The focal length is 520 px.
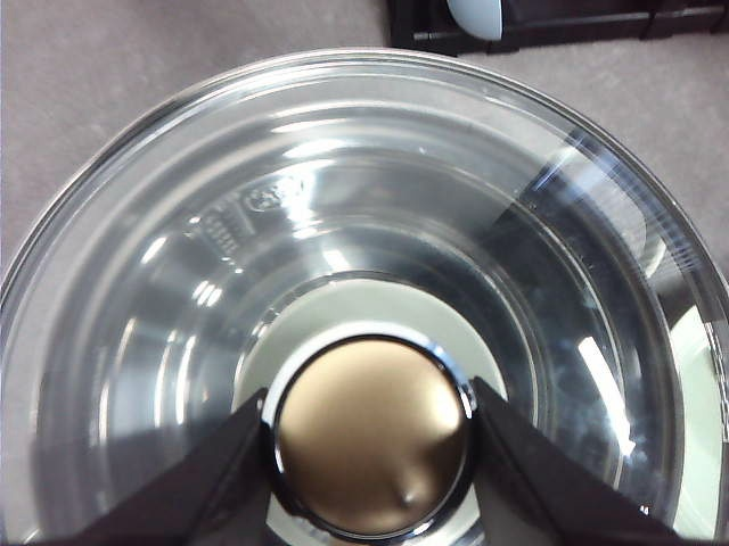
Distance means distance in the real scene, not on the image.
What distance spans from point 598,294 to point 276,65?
0.122 metres

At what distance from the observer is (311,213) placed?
173mm

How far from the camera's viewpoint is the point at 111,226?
0.153 metres

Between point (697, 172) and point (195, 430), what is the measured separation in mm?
375

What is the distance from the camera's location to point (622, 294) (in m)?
0.161

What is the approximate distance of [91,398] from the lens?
0.502 ft

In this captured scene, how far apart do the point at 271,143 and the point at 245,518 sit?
11.1 cm

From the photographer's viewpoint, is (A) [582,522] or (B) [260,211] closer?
(A) [582,522]

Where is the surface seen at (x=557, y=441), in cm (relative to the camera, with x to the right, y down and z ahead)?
(5.6, 5.4, 16.4)

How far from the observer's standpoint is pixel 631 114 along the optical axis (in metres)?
0.383

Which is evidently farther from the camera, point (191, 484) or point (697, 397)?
point (697, 397)

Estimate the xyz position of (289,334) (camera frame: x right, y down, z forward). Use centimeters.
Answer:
(-2.1, 1.5, 12.3)

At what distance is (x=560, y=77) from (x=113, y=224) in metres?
0.341

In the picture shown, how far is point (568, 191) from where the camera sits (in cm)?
16.3

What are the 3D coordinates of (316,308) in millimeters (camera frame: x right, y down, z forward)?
(-15, 9, 122)

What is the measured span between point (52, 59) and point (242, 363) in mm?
326

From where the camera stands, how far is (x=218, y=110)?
0.516 ft

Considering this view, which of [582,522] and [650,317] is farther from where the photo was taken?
[650,317]

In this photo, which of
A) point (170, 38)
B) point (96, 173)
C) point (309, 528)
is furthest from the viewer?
point (170, 38)

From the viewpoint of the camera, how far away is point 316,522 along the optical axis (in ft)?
0.313

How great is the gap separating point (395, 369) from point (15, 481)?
117mm

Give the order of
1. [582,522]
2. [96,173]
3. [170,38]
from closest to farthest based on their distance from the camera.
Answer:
[582,522], [96,173], [170,38]

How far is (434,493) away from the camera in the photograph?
0.315ft
